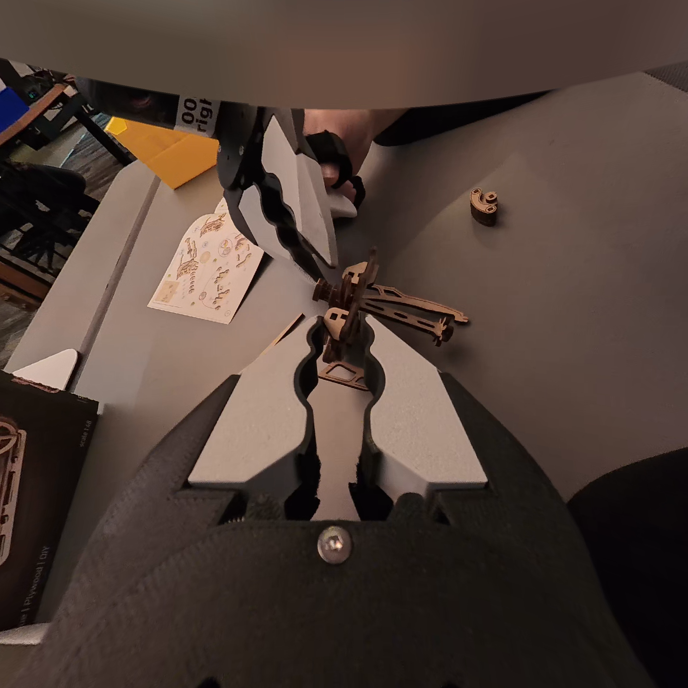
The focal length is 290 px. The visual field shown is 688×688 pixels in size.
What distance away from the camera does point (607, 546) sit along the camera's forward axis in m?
0.105

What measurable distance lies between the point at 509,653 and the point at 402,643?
14 mm

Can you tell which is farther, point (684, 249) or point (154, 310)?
point (154, 310)

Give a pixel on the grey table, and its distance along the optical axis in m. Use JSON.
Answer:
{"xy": [540, 391], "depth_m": 0.149}

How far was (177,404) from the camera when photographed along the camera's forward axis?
0.782 ft

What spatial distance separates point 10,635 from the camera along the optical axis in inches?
6.19

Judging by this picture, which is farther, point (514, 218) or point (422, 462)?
point (514, 218)

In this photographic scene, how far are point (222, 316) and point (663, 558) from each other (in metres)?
0.300

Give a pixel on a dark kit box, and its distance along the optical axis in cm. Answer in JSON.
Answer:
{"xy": [37, 484], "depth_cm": 21.2}

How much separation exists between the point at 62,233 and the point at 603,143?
2.218m

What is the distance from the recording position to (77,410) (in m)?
0.252

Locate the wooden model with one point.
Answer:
(376, 297)

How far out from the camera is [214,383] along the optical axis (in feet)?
0.773

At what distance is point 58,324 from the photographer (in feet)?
1.304

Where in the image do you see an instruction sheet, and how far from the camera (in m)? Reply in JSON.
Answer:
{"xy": [208, 268], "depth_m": 0.313}

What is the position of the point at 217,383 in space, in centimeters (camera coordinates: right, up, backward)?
(-10.3, -3.2, -23.4)

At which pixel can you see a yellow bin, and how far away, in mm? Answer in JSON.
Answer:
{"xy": [163, 149], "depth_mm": 429}

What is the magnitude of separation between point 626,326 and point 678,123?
16.8cm

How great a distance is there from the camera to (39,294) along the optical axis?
1919mm

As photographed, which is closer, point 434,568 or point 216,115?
point 434,568

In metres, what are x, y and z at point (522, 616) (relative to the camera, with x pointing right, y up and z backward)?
(0.026, -0.040, -0.042)

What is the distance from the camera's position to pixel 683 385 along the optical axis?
130 millimetres
